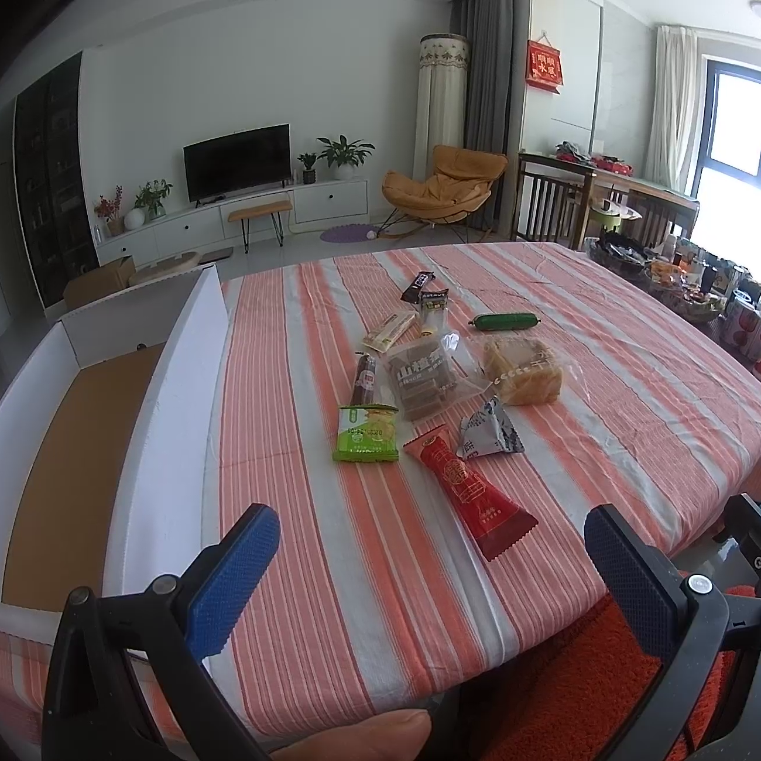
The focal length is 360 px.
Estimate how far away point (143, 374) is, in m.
0.380
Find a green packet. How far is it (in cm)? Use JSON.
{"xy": [366, 433], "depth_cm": 31.6}
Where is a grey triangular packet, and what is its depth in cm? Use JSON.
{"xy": [488, 435], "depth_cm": 30.6}
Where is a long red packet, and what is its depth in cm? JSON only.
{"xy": [469, 490], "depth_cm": 25.3}
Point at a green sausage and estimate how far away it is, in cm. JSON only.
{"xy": [506, 321], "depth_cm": 47.8}
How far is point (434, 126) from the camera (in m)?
2.231
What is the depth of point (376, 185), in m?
2.629
